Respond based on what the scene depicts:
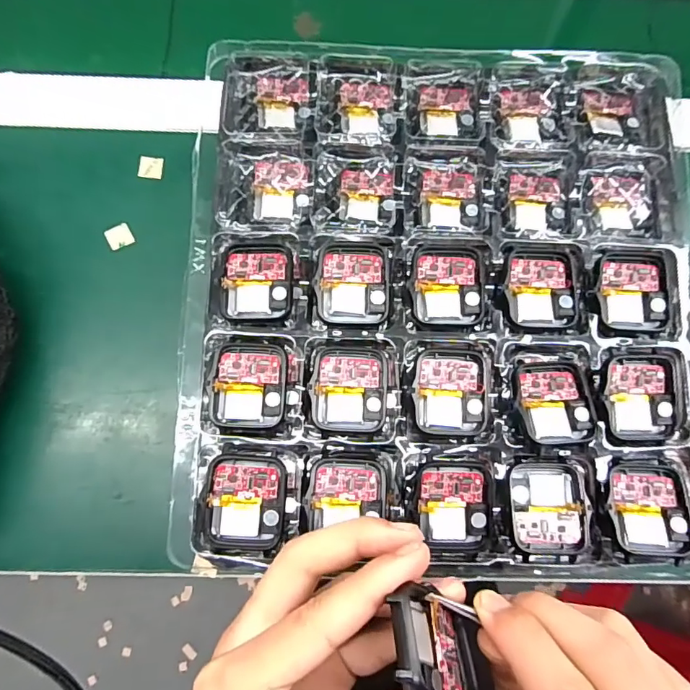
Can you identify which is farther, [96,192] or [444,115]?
[96,192]

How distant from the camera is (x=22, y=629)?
0.852 metres

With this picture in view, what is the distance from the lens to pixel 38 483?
0.290 m

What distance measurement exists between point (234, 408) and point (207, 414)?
0.044 feet

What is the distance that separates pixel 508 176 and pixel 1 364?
317 mm

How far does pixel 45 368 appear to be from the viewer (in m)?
0.306

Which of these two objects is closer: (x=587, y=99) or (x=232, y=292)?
(x=232, y=292)

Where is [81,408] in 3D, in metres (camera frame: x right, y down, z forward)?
(-0.168, 0.042, 0.302)

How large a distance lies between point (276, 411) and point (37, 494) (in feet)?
0.580

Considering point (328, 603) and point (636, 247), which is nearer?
point (328, 603)

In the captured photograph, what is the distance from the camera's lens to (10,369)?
0.297 meters

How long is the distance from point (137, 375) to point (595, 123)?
318mm

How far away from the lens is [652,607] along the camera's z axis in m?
0.974

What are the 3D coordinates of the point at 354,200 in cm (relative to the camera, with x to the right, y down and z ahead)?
(0.5, -8.1, 28.1)

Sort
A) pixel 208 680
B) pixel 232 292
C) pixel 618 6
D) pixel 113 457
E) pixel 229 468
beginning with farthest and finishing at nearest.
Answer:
pixel 618 6 > pixel 113 457 > pixel 232 292 > pixel 229 468 > pixel 208 680

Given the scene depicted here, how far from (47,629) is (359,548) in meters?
0.997

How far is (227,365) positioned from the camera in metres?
0.240

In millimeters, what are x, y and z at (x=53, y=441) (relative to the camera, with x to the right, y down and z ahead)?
(-184, 62, 297)

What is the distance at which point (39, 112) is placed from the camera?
19.72 inches

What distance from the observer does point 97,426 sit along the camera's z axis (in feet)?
0.984

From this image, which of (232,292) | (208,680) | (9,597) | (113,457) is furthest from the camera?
(9,597)

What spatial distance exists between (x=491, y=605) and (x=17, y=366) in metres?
0.302

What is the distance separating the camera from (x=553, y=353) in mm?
253
